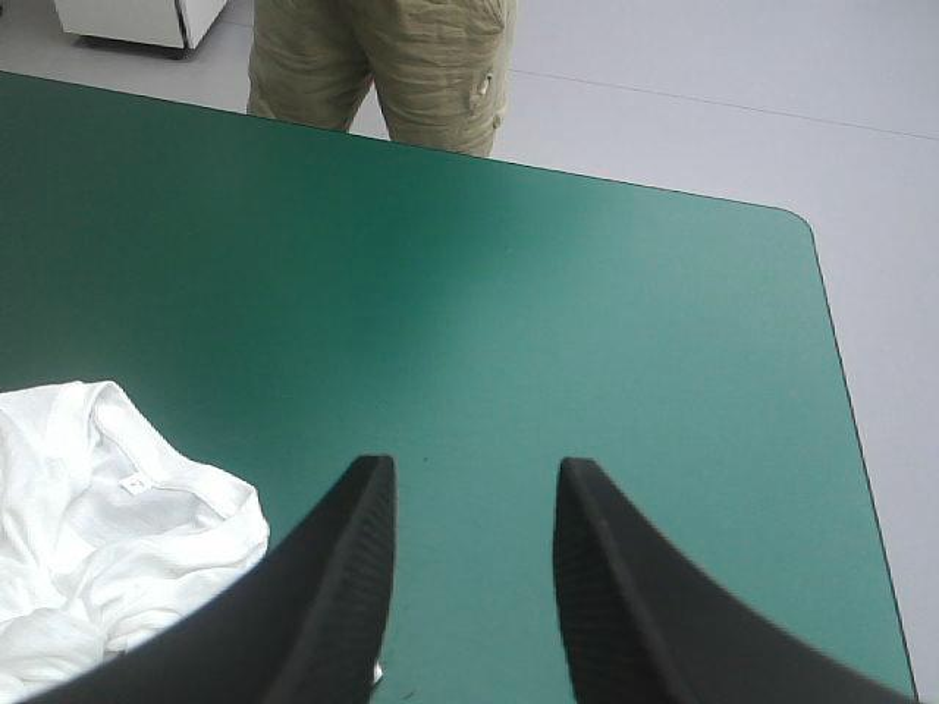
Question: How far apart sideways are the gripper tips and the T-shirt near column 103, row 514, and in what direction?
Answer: 24.2 cm left

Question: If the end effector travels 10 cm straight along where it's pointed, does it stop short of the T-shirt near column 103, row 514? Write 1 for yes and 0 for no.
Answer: 1

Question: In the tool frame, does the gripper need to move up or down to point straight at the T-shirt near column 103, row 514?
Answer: down

